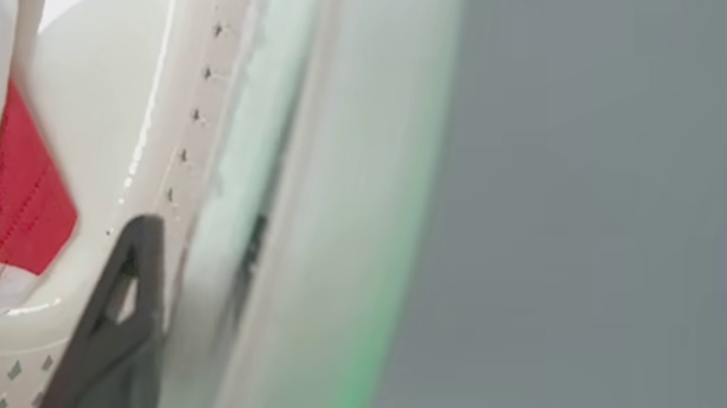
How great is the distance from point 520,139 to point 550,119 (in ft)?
0.056

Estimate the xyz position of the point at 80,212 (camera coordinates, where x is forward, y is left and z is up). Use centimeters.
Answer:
(23.3, 10.1, -0.3)

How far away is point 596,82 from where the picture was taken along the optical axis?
350 mm

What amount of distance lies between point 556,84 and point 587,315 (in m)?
0.106

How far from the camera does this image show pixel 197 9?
23.3 centimetres

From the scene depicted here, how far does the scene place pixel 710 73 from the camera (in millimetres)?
358

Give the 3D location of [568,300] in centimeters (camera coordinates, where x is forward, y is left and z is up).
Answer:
(34.1, -8.9, -4.3)

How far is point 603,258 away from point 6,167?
262 mm

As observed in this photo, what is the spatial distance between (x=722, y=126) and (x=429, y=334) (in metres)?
0.164

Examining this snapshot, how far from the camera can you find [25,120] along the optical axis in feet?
0.733

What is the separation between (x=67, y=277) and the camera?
22.7cm

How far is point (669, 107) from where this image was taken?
0.354m

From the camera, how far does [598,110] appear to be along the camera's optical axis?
34.9 centimetres

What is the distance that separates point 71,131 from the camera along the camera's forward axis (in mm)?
236

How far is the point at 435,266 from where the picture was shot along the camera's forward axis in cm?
32.8

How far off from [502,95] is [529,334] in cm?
11.0

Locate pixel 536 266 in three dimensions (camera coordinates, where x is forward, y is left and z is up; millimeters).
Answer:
(339, -75, -28)
